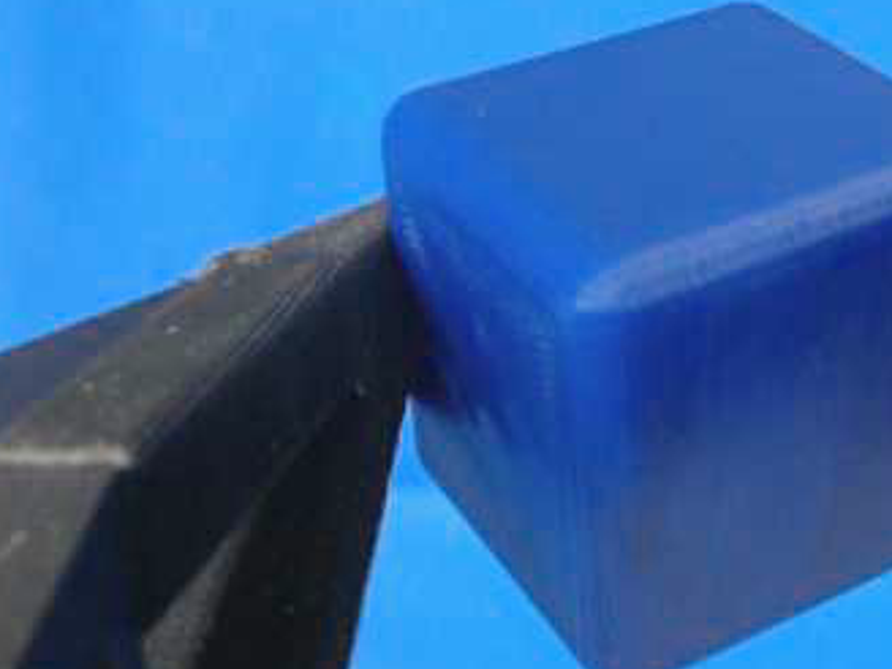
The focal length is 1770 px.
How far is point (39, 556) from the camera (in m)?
0.080
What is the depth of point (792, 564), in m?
0.137
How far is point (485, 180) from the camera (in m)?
0.128
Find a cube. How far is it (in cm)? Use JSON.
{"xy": [702, 254], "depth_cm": 11.9}
